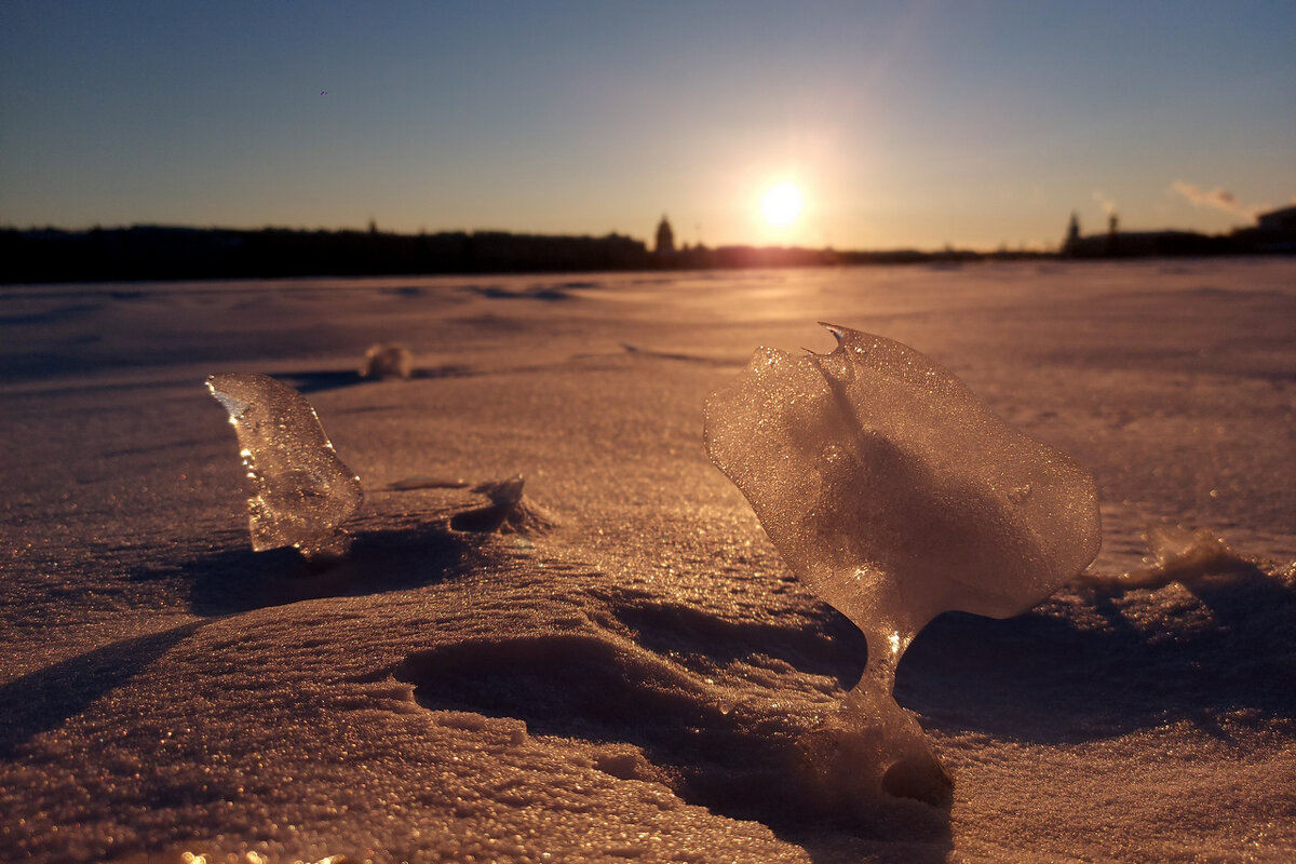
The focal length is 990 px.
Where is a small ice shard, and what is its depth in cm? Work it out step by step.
Position in the image: (895, 520)
Endpoints: (829, 325), (946, 796)
Apparent size = √((946 − 829)² + (796 − 325)²) = 485 px
Real size ≈ 14.0 cm
Distance = focal length × real size / apparent size = 990 × 14.0 / 485 = 28.6 cm
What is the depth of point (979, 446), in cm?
28.8
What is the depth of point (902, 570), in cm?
28.4
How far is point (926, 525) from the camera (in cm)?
28.2
